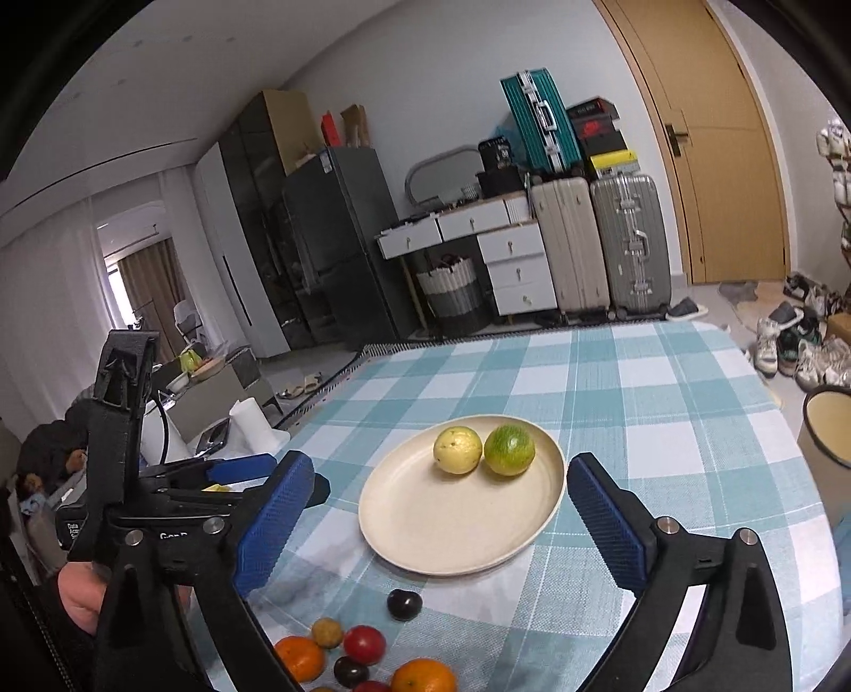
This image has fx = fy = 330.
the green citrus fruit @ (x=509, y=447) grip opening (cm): 4.6
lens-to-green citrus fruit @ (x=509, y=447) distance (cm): 27.8
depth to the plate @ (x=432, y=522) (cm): 27.6
